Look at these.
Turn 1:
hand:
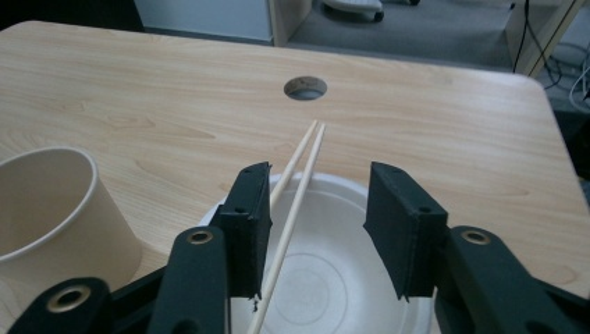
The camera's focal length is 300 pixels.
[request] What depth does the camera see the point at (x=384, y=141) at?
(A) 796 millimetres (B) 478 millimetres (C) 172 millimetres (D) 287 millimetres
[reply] D
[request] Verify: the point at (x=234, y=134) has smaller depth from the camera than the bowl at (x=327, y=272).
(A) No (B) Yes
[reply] A
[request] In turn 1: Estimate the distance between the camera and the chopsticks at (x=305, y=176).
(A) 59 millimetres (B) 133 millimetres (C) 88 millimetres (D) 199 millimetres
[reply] D
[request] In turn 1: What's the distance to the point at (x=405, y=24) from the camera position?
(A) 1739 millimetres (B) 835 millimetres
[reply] A
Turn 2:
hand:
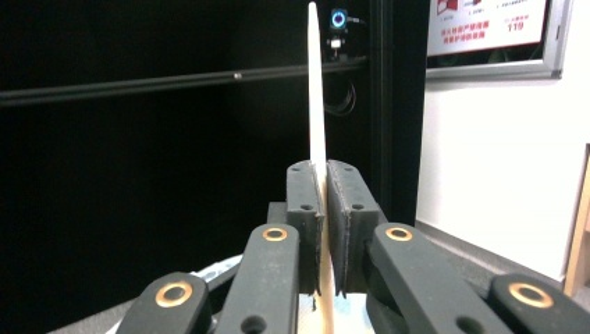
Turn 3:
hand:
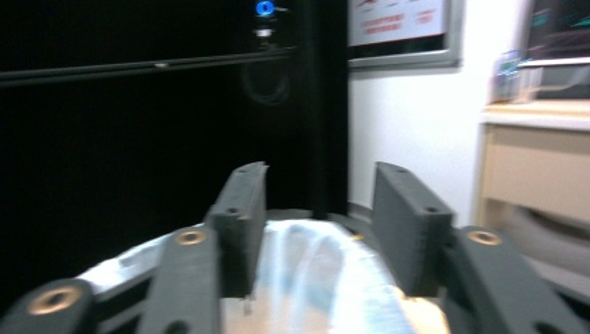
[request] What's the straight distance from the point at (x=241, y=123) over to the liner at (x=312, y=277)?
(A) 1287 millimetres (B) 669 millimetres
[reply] A
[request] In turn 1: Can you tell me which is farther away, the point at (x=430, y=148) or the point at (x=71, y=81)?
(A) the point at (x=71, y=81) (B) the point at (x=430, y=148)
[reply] A
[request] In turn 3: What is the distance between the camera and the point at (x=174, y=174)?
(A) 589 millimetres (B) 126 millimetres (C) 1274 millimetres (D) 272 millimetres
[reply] C
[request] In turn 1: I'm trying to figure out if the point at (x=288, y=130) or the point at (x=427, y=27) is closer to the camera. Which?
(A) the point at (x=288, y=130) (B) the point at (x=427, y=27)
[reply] A
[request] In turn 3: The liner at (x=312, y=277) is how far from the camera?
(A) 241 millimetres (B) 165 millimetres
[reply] A
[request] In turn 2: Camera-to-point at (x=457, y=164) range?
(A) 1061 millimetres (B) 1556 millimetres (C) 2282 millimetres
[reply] B
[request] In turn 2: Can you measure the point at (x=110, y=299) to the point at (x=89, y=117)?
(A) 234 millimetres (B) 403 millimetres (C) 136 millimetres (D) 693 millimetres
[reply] D
